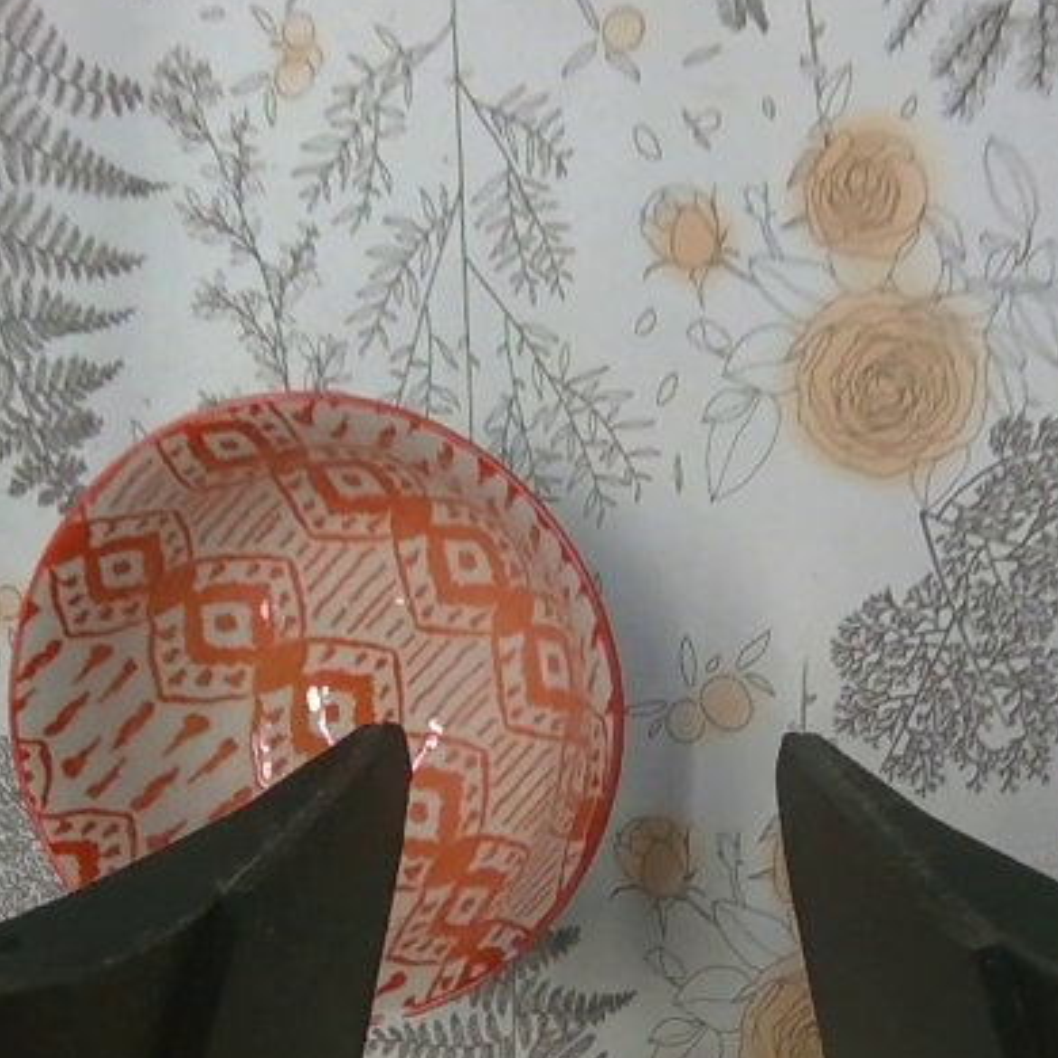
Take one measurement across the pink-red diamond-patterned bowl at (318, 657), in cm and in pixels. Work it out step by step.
True size ≈ 11.6 cm
Opposite edges: (35, 569), (613, 797)
Apparent size = √((613 − 35)² + (797 − 569)²) = 621 px
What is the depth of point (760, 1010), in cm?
24.1
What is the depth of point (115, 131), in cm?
25.2
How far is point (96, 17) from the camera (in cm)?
25.1
